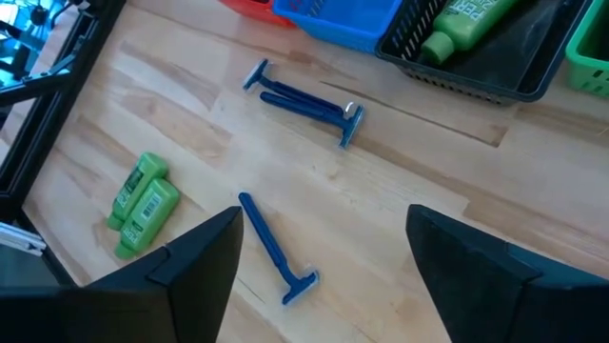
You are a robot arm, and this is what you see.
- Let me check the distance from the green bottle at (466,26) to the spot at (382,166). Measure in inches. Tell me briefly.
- The 3D distance between the green bottle at (466,26) and the spot at (382,166) comes to 4.9 in.
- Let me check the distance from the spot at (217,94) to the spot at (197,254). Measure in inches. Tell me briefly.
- The 3D distance between the spot at (217,94) and the spot at (197,254) comes to 12.9 in.
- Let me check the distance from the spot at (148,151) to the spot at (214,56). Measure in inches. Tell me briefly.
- The 3D distance between the spot at (148,151) and the spot at (214,56) comes to 5.8 in.
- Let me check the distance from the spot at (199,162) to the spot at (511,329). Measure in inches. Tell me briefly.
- The 3D distance between the spot at (199,162) and the spot at (511,329) comes to 13.2 in.
